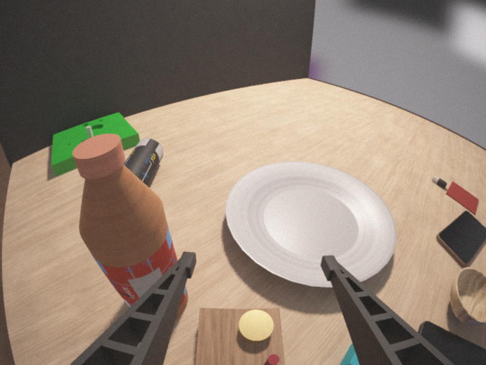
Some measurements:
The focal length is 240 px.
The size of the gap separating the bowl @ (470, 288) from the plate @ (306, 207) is 4 inches.
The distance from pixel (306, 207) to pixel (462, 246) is 11 inches.
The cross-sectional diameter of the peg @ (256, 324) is 1 inch.
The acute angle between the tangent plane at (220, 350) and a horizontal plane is 0 deg.
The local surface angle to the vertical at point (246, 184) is 64 deg.
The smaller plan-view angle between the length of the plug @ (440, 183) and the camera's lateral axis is 53 deg.
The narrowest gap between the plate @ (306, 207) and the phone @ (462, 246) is 4 inches.
